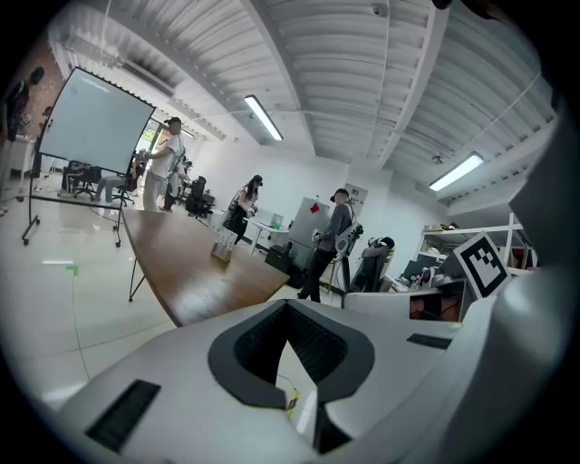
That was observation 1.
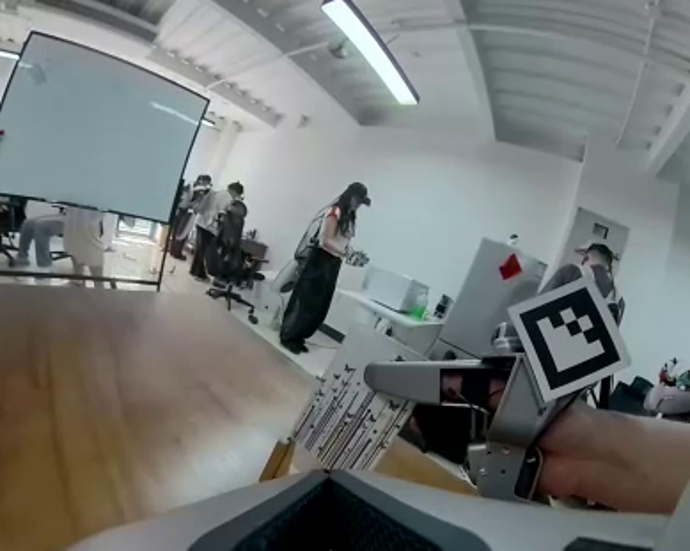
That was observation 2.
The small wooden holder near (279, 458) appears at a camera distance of 0.2 m.
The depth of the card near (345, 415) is 0.2 m.
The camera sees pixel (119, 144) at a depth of 1.3 m.
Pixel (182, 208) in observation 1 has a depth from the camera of 3.8 m.
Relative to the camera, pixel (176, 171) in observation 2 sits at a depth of 1.6 m.
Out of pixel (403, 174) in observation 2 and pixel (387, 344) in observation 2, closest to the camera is pixel (387, 344) in observation 2.
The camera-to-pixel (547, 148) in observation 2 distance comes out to 2.4 m.
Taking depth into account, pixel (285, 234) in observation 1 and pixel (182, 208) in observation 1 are 3.6 m apart.
